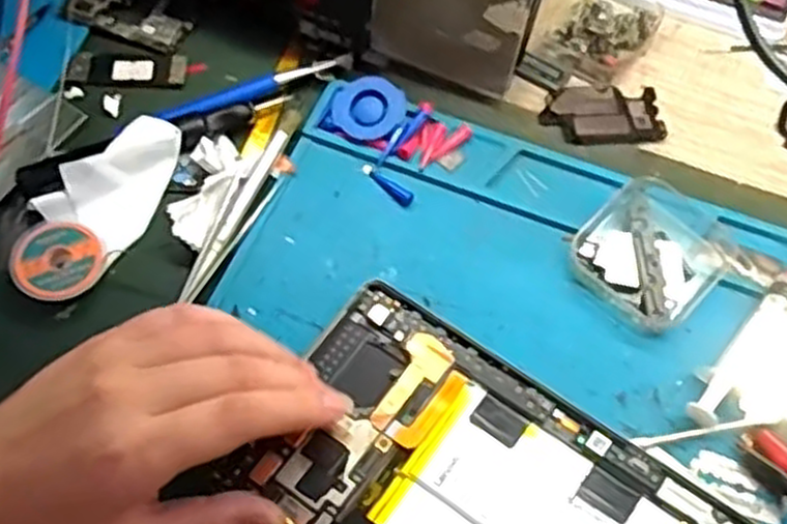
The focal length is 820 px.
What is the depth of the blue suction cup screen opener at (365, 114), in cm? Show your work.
Edge pixels: (330, 107), (408, 107)
Actual size ≈ 4.1 cm
Apparent size = 408 - 330 = 78 px
Depth = focal length * actual size / apparent size = 820 * 4.1 / 78 = 43.1 cm
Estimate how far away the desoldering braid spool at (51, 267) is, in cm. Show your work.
Edge pixels: (7, 264), (107, 263)
Actual size ≈ 5.0 cm
Apparent size = sqrt((107 - 7)^2 + (264 - 263)^2) = 100 px
Depth = focal length * actual size / apparent size = 820 * 5.0 / 100 = 41.0 cm
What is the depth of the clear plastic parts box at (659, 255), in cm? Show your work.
Edge pixels: (598, 209), (701, 300)
Actual size ≈ 6.7 cm
Apparent size = sqrt((701 - 598)^2 + (300 - 209)^2) = 137 px
Depth = focal length * actual size / apparent size = 820 * 6.7 / 137 = 40.1 cm
